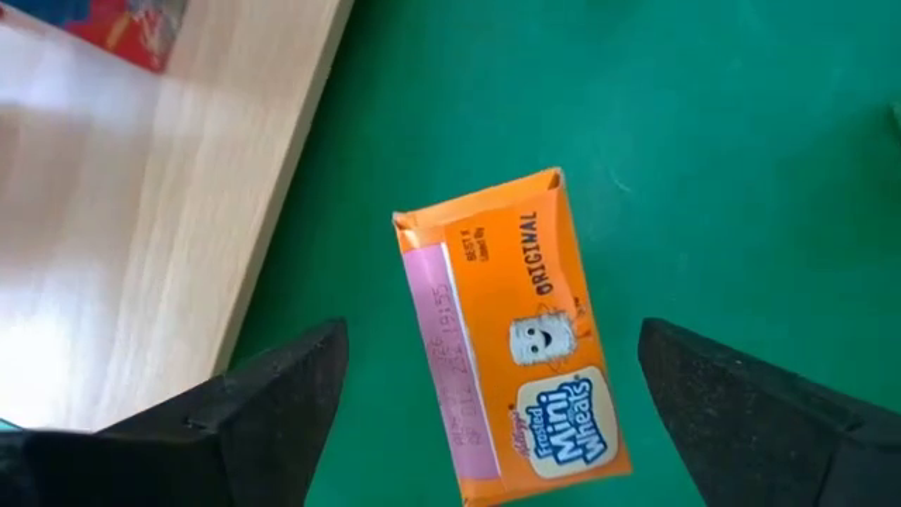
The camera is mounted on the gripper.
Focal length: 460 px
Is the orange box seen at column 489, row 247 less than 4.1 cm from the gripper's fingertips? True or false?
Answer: true
